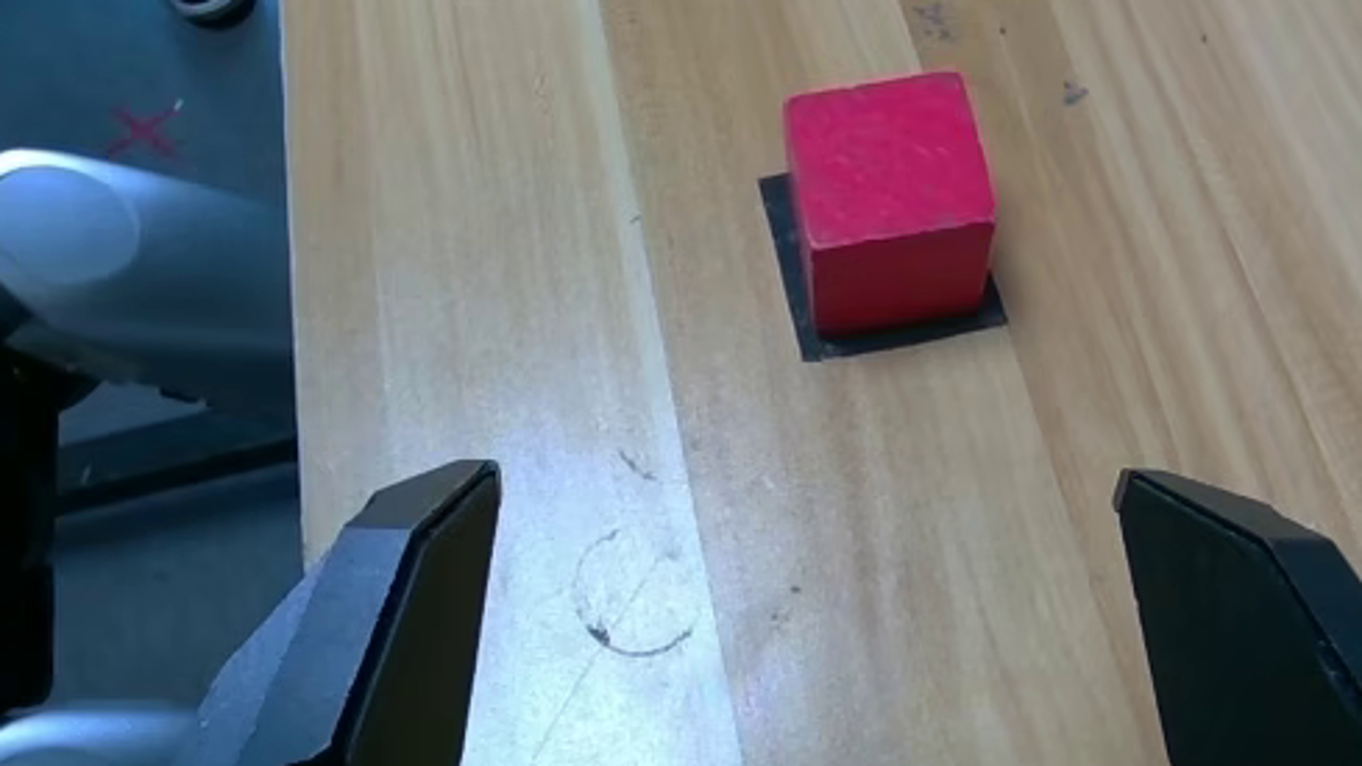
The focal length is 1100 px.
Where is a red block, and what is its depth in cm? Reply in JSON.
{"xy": [895, 207], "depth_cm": 22.6}
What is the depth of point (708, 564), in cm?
24.2
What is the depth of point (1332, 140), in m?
0.265
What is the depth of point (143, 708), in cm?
40.1
